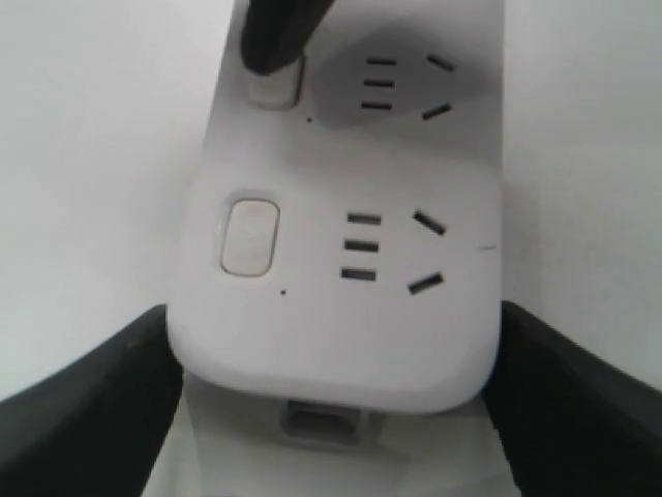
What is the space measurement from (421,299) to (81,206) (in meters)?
0.10

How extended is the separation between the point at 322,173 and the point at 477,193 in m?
0.03

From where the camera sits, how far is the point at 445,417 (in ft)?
0.41

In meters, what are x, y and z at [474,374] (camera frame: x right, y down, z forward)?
(0.027, 0.027, 0.094)

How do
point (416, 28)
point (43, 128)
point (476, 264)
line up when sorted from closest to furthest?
1. point (476, 264)
2. point (416, 28)
3. point (43, 128)

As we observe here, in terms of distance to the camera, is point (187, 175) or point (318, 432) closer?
point (318, 432)

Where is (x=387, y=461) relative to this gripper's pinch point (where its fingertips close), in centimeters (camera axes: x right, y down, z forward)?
(1.2, 2.4, 0.3)

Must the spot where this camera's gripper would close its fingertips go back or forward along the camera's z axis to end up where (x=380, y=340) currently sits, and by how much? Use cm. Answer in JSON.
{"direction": "back", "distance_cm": 2.4}

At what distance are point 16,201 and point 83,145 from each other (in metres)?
0.03

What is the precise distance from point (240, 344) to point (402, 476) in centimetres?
5.7

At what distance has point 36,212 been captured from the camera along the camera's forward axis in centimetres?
14.8

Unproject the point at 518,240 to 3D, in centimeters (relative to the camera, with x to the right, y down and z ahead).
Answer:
(5.2, 0.4, 14.0)

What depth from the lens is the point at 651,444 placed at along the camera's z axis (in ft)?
0.21

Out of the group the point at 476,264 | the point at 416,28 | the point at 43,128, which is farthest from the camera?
the point at 43,128

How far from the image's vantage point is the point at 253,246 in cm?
10.3

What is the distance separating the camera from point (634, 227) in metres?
0.14

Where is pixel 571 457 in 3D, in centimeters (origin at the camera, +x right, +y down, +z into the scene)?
(2.9, 2.8, 6.2)

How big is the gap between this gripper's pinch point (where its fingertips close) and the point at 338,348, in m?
0.03

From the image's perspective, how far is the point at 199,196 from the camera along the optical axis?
109mm

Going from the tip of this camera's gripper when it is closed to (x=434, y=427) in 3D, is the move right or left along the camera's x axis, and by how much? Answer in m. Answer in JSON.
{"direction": "right", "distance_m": 0.024}

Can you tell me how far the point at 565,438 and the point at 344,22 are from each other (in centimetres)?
10.1

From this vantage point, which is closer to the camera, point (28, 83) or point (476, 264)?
point (476, 264)

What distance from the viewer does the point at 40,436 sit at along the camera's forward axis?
68 mm

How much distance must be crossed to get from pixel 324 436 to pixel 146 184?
86mm

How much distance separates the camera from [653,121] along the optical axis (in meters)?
0.15

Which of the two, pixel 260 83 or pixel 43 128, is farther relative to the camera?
pixel 43 128

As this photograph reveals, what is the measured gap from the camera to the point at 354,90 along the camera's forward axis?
0.387ft
